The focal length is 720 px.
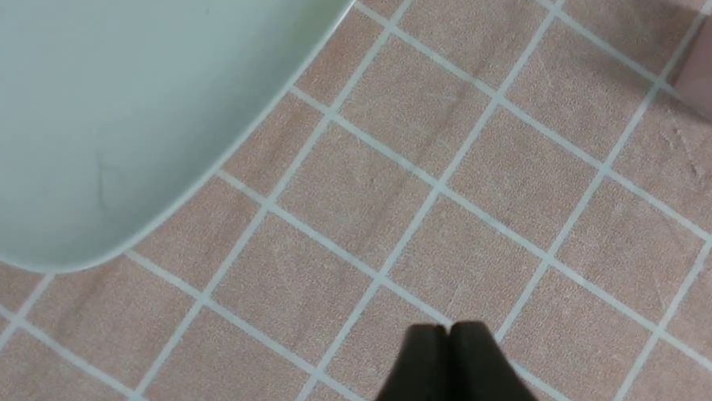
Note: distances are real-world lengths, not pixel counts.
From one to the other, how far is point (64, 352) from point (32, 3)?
0.12 meters

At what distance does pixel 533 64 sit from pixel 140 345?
171 millimetres

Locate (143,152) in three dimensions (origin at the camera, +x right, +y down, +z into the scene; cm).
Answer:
(-7.4, -1.7, 25.8)

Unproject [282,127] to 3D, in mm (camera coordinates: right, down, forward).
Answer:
(-26, -26, 259)

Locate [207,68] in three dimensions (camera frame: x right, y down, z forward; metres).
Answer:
(-0.053, -0.047, 0.260)

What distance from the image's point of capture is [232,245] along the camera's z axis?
10.16 inches

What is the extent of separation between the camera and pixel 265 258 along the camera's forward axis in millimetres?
258

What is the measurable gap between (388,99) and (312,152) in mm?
33

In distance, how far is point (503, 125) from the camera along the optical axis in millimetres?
257

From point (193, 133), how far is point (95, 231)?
0.151 feet

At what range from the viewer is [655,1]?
0.848 ft

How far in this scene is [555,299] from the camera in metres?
0.26

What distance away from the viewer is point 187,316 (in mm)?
258

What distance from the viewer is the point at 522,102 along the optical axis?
257 mm

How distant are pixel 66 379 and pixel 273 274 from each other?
0.08 meters

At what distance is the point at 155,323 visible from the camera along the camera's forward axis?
0.26m

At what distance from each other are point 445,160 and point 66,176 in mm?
133

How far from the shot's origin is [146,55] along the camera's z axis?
261mm
